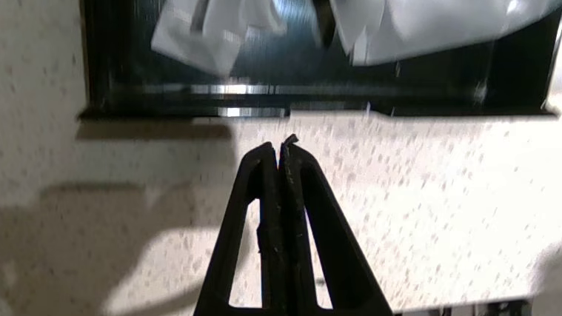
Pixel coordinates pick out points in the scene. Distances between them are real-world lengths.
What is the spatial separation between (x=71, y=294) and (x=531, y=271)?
0.911ft

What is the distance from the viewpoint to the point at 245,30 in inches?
9.06

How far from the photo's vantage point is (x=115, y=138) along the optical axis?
0.23 m

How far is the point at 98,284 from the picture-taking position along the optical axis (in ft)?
0.81

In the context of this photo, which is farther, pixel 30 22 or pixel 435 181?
pixel 435 181

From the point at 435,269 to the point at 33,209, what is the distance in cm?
23.0

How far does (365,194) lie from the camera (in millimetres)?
274

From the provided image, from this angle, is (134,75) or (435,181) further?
(435,181)

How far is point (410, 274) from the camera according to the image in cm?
29.3

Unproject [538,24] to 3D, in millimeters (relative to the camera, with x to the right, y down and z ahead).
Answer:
(116, -60, 232)

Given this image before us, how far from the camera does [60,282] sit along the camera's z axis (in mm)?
241

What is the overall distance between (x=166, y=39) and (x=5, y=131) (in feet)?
0.29

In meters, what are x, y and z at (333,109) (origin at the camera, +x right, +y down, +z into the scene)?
(0.024, -0.023, 0.236)

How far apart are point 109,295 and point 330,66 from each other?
16.8cm

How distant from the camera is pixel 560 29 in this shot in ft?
0.73

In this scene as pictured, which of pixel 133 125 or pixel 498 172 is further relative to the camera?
pixel 498 172

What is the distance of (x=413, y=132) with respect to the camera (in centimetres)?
27.3

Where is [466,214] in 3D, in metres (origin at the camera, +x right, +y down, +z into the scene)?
(0.108, 0.034, 0.293)

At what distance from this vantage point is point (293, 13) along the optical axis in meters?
0.24

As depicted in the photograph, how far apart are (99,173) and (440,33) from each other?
0.18 meters

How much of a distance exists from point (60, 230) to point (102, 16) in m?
0.11
